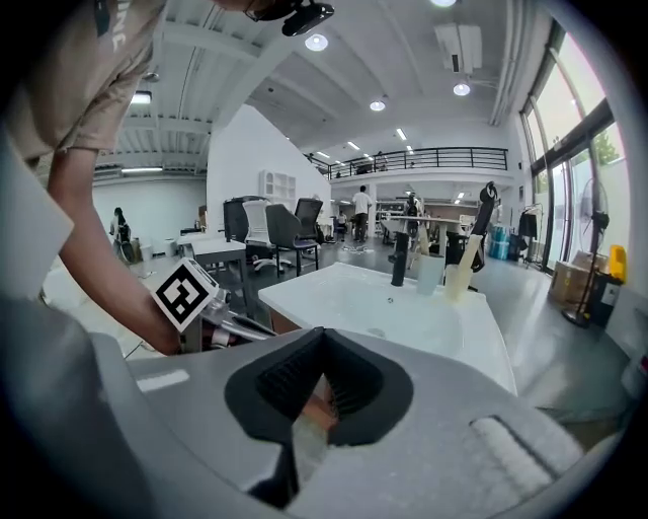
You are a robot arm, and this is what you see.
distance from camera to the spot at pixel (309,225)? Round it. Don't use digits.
seven feet
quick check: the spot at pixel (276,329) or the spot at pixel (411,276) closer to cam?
the spot at pixel (276,329)
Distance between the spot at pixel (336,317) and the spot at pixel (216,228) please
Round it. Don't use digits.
eight feet
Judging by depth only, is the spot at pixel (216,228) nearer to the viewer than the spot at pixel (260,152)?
yes
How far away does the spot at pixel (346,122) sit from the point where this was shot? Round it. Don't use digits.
sixteen feet
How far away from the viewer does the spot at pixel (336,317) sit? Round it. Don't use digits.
one foot
